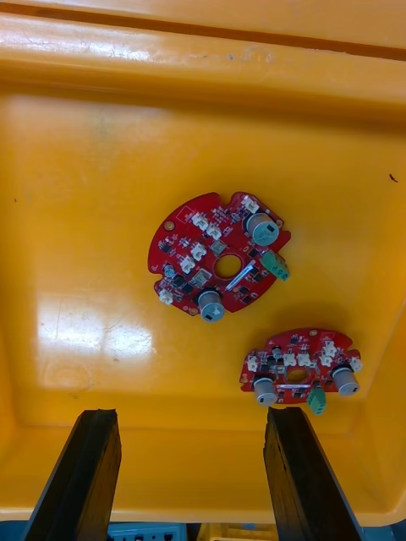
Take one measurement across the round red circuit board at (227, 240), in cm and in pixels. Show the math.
Real span ≈ 9.0 cm
Opposite edges: (173, 304), (261, 202)
Apparent span = √((261 − 173)² + (304 − 202)²) = 135 px
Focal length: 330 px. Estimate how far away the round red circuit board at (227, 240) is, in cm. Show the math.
Depth = focal length × real span ÷ apparent span = 330 × 9.0 ÷ 135 = 22.0 cm
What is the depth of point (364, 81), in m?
0.129
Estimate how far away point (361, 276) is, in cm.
23.8
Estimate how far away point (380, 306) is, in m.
0.250
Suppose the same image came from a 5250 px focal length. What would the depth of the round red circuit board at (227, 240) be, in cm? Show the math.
Depth = focal length × real span ÷ apparent span = 5250 × 9.0 ÷ 135 = 350.0 cm
